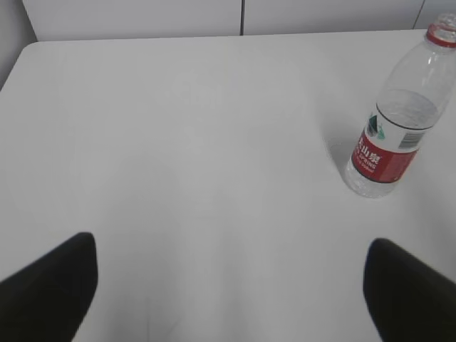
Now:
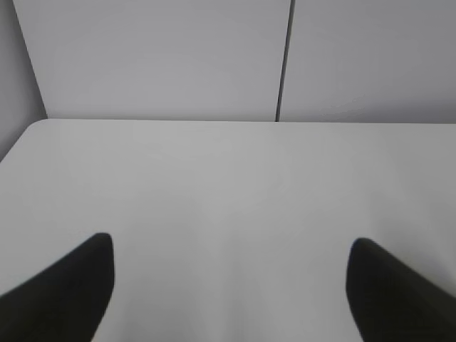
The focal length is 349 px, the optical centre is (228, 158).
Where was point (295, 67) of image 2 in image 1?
out of view
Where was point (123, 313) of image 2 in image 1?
[130, 173]
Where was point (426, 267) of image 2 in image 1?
[349, 133]
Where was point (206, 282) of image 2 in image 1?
[188, 152]
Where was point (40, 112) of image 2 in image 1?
[31, 38]
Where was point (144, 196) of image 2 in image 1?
[134, 98]
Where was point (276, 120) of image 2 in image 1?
[241, 33]
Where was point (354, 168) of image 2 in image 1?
[304, 69]
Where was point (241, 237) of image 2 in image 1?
[213, 123]
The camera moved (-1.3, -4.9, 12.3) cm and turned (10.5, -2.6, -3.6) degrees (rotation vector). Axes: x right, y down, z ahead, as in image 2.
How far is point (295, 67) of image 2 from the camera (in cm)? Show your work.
In image 1: out of view, so can't triangulate
Estimated depth ≈ 57.1 cm
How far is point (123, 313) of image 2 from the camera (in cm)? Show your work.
In image 1: (130, 173)
Lens distortion: small
Corrected for the turn = (130, 173) rotated by (-10.5, 2.6, 3.6) degrees = (142, 232)
Parallax in y = 232 - 313 = -81 px
Pixels from centre = 232 - 158 = 74 px
Depth = (focal length × move down - pixels from centre × move ahead) / parallax = (349 × (-4.9) - 74 × 12.3) / (-81) = (-1710.1 - 910.2) / (-81) = -2620.3 / (-81) = 32.3 cm
